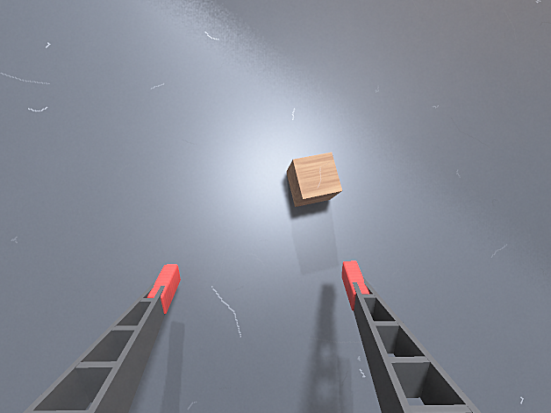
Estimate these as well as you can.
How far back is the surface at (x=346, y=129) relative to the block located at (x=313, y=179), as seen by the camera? 3.6 centimeters
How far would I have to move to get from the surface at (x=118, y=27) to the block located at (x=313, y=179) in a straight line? 16.7 centimeters
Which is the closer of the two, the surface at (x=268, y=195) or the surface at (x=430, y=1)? The surface at (x=268, y=195)
